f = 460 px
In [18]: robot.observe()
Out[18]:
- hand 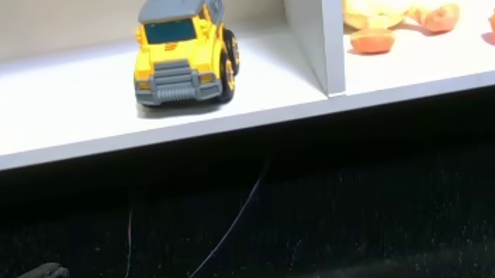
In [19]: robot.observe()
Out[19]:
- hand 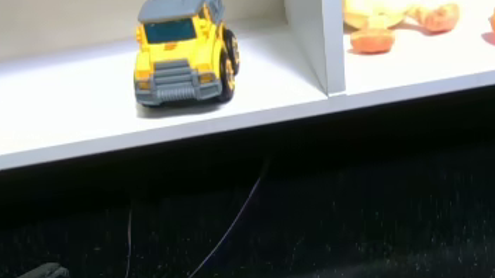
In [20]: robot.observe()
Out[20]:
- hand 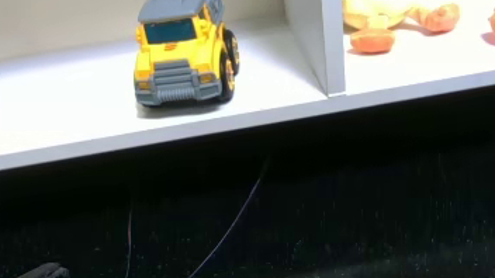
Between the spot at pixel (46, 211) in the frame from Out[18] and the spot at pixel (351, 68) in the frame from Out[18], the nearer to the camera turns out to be the spot at pixel (351, 68) in the frame from Out[18].
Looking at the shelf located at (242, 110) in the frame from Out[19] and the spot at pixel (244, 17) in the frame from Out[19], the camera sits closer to the shelf located at (242, 110) in the frame from Out[19].
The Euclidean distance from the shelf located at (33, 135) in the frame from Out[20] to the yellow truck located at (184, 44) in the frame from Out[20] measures 124 millimetres.
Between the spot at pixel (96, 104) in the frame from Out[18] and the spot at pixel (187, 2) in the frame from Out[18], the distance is 109 millimetres.
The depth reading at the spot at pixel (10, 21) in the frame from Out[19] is 456 millimetres.
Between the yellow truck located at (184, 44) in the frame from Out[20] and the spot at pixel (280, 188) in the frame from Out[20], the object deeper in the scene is the spot at pixel (280, 188) in the frame from Out[20].
